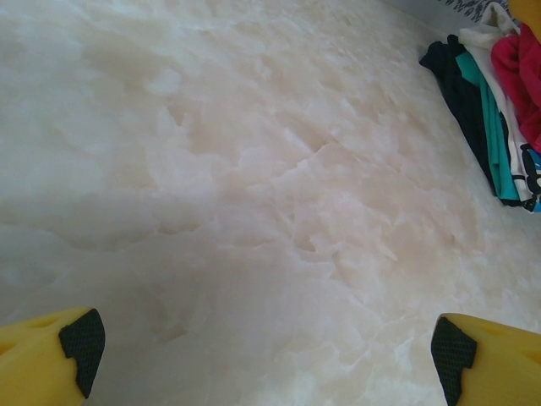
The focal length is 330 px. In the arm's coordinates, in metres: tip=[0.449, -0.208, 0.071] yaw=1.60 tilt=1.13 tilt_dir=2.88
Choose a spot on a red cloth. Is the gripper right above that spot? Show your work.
Red cloth: pixel (517, 52)
Going straight down, the gripper lands at: (197, 355)
Offset right in the picture ~ 0.272 m
Offset up in the picture ~ 0.297 m
Picture right, in the arm's axes = (cos(yaw), sin(yaw)) = (cos(1.60), sin(1.60)) = (-0.029, 1.000)
Picture up, in the arm's axes = (-sin(yaw), cos(yaw)) = (-1.000, -0.029)
Move = offset right * picture right + offset up * picture up = 0.272 * (-0.029, 1.000) + 0.297 * (-1.000, -0.029) = (-0.305, 0.263) m
Target = tip + move = (0.449, -0.208) + (-0.305, 0.263) = (0.144, 0.055) m
Distance to move = sqrt((-0.305)**2 + 0.263**2) = 0.403 m
Lined up (within 0.02 m)? 0.403 >= 0.02, so no
